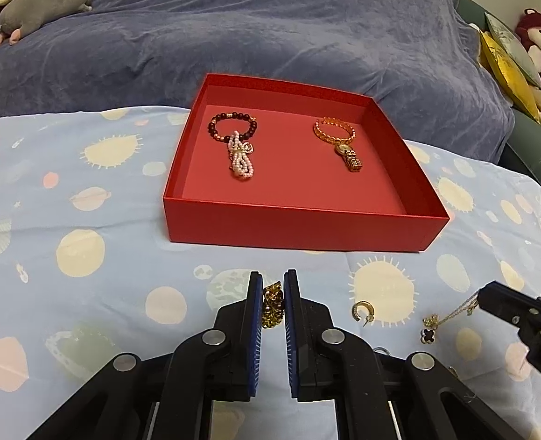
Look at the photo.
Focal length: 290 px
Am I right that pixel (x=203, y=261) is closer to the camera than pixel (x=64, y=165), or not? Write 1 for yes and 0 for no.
1
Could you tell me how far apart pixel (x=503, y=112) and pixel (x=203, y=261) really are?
About 129.8 centimetres
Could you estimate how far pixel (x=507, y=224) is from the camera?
About 32.9 centimetres
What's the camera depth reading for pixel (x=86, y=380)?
About 13.7 centimetres
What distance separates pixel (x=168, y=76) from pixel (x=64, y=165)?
About 52.7 centimetres
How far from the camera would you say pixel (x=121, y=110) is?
About 32.4 centimetres
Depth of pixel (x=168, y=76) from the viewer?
About 66.6 centimetres
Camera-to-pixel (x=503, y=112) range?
About 85.7 centimetres
